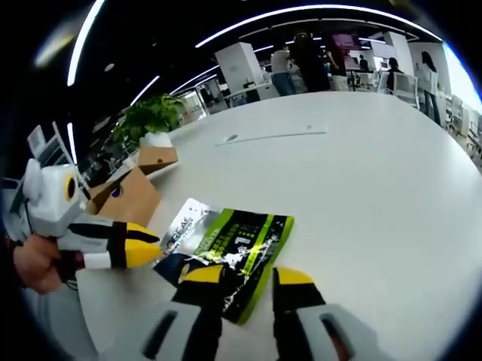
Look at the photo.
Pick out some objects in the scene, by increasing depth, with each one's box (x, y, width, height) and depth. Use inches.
1. black and green pouch: [154, 199, 140, 126], 6.0 in
2. brown cardboard box: [87, 147, 91, 80], 8.9 in
3. green potted plant: [112, 94, 70, 53], 21.4 in
4. white tissue: [140, 132, 32, 15], 24.7 in

